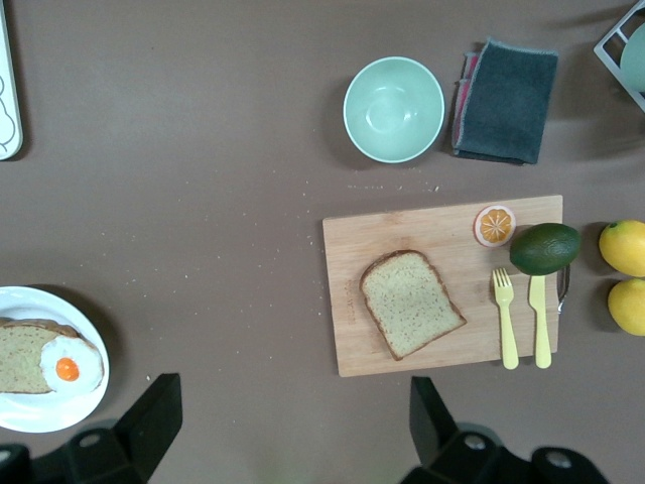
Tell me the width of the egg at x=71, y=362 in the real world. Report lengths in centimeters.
9.1 cm.
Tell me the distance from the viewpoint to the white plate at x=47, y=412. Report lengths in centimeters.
56.4 cm.
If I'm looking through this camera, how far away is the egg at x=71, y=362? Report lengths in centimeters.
53.3 cm.
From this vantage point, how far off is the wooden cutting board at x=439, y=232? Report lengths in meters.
0.533 m.
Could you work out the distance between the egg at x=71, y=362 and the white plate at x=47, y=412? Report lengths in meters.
0.104 m.
